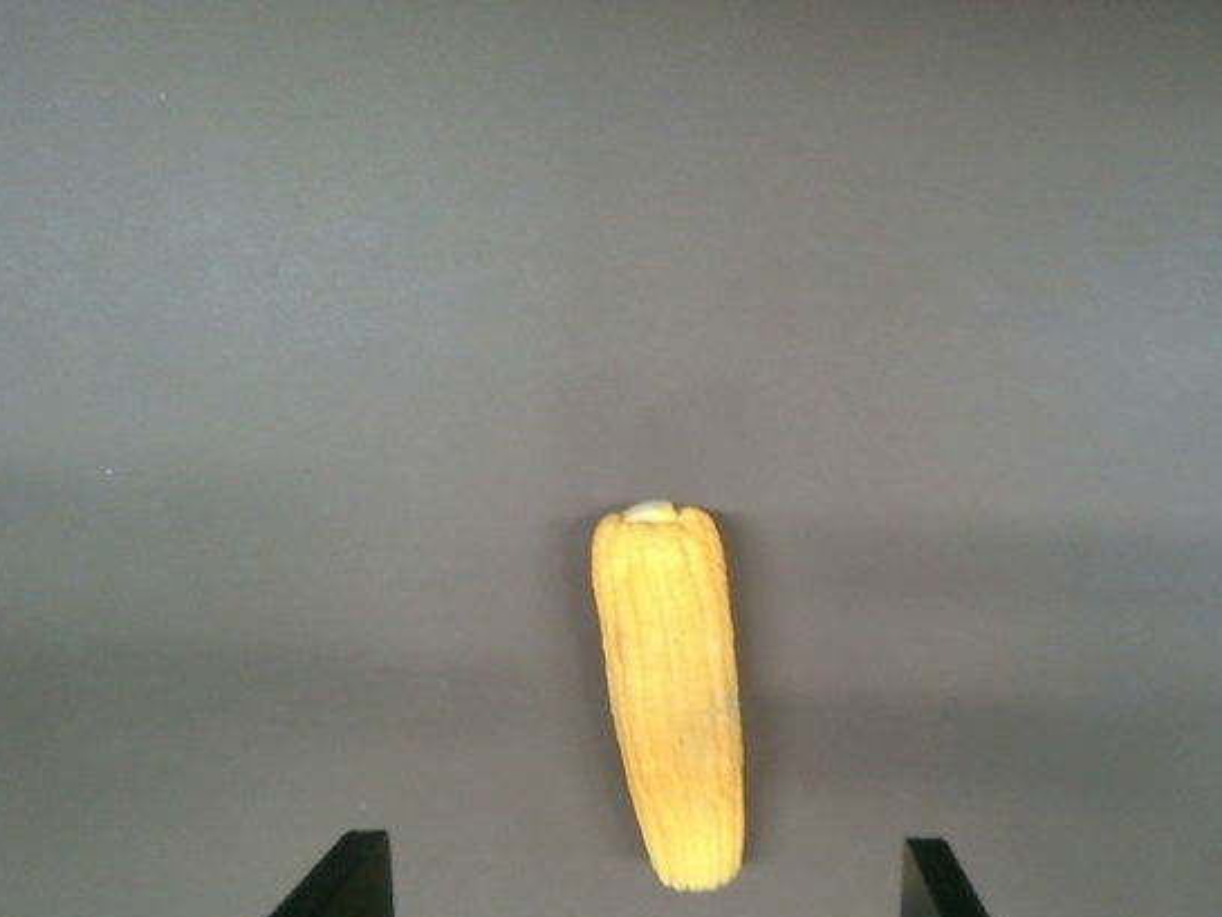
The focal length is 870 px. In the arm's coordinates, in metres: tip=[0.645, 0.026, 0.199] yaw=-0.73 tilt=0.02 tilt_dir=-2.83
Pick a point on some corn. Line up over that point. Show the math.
Corn: pixel (669, 693)
Going straight down, the gripper lands at: (682, 648)
Error right in the picture ~ -0.005 m
Error up in the picture ~ -0.018 m
Picture right, in the arm's axes = (cos(yaw), sin(yaw)) = (cos(-0.73), sin(-0.73)) = (0.745, -0.667)
Picture up, in the arm's axes = (-sin(yaw), cos(yaw)) = (0.667, 0.745)
Move = error right * picture right + error up * picture up = -0.005 * (0.745, -0.667) + (-0.018) * (0.667, 0.745) = (-0.016, -0.010) m
Goal = tip + move = (0.645, 0.026) + (-0.016, -0.010) = (0.629, 0.016) m
Distance to move = sqrt((-0.016)**2 + (-0.010)**2) = 0.019 m
Lined up already (within 0.02 m)? 0.019 < 0.02, so yes
